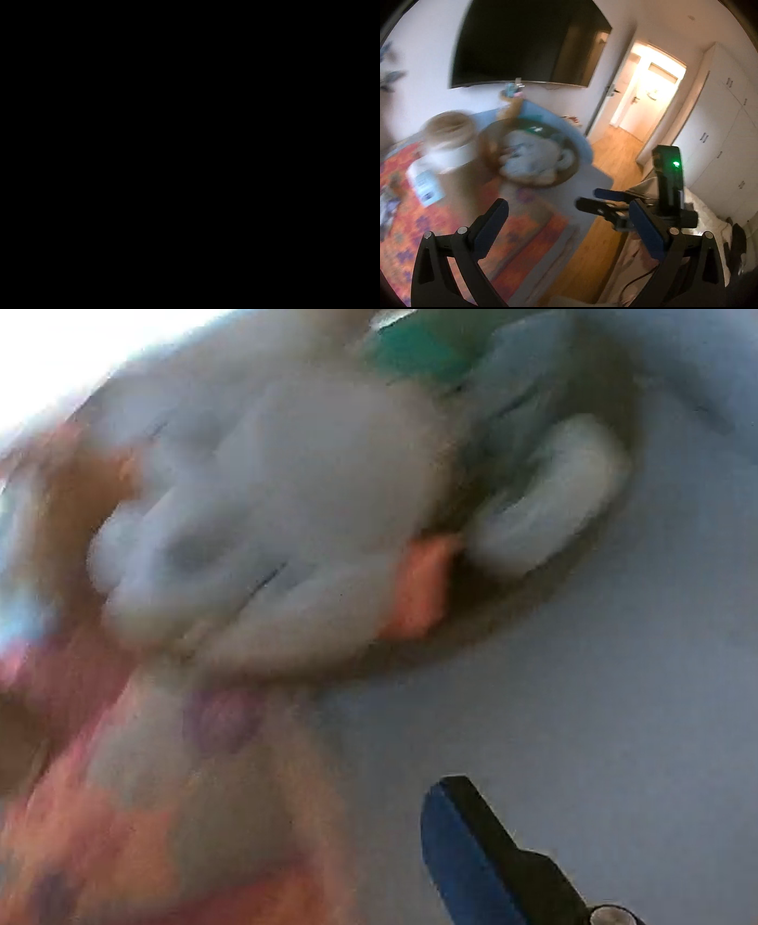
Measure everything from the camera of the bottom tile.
estimated depth of the plush toy at (262, 514): 225 millimetres
the blue mat at (739, 709) distance from the plush toy at (262, 514): 192 millimetres
the blue mat at (739, 709) depth estimate: 227 millimetres
camera-to-spot at pixel (218, 677) distance: 210 millimetres
